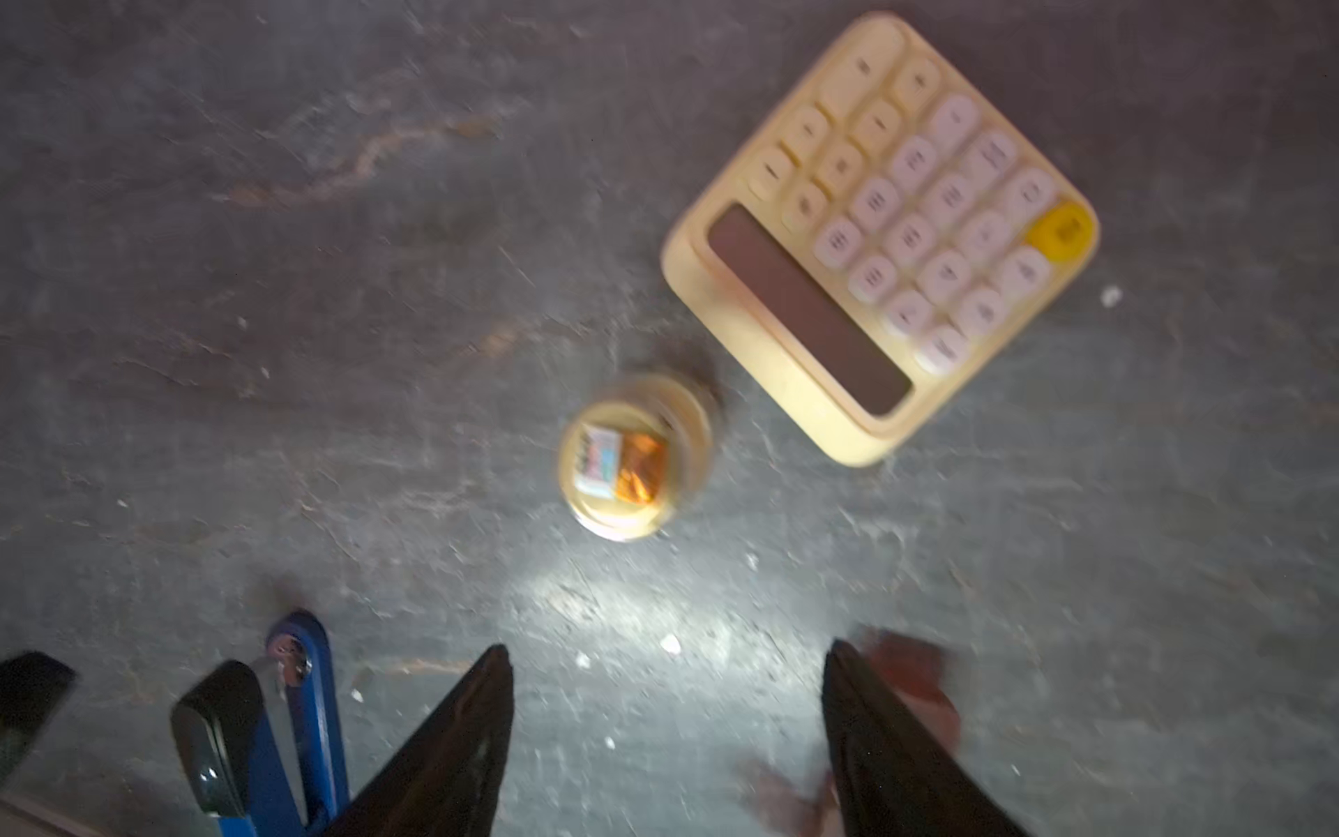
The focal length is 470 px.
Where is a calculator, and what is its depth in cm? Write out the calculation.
Position in the image: (890, 231)
Opposite edges: (759, 128), (989, 359)
Size in pixels = √((989 − 759)² + (359 − 128)²) = 326 px
Physical size ≈ 12.5 cm
Depth = focal length × physical size ÷ size in pixels = 470 × 12.5 ÷ 326 = 18.0 cm
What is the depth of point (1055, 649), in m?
0.208
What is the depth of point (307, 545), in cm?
27.2
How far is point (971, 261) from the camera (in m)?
0.180
